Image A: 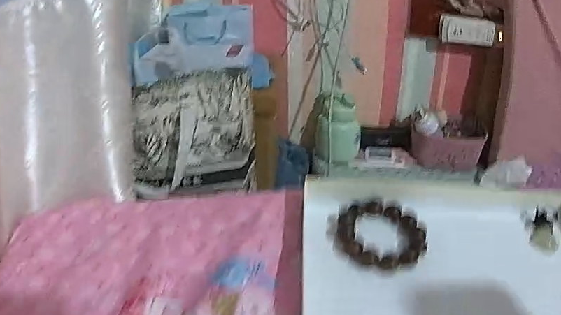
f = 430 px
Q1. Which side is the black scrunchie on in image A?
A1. right

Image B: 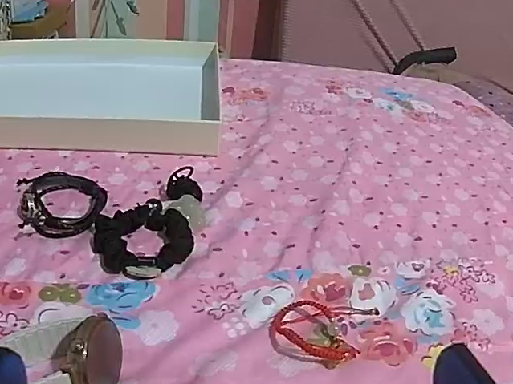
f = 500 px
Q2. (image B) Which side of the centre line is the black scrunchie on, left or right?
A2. left

